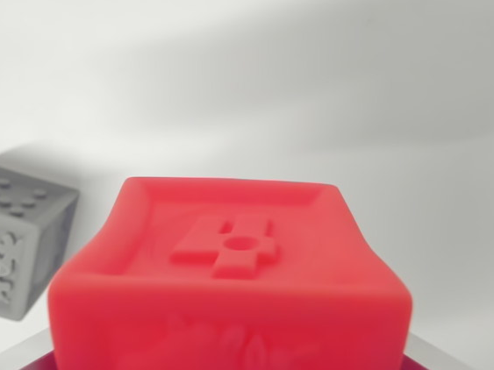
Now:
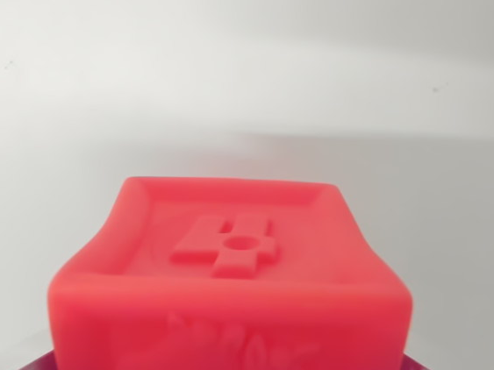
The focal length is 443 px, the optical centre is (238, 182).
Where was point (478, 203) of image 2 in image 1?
out of view
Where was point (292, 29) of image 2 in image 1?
out of view
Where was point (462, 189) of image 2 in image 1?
out of view
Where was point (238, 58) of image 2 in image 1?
out of view
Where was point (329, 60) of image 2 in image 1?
out of view
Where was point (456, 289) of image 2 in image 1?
out of view
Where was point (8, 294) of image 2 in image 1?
[390, 182]
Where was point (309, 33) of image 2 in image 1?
out of view
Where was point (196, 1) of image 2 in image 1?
out of view
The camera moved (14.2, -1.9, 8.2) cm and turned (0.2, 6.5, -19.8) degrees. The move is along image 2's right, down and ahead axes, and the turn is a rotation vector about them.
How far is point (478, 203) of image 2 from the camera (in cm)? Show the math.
Same point in image 1: out of view, so can't triangulate
Depth ≈ 16.5 cm
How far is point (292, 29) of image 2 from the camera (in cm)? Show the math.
Same point in image 1: out of view, so can't triangulate
Depth ≈ 14.8 cm
